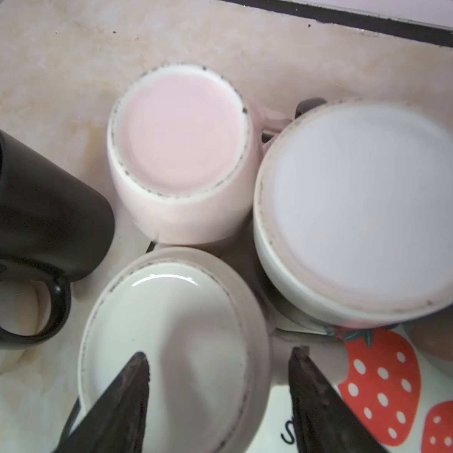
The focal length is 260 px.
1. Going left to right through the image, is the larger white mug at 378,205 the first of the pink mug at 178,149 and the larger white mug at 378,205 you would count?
no
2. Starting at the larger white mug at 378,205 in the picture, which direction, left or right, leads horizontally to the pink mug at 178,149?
left
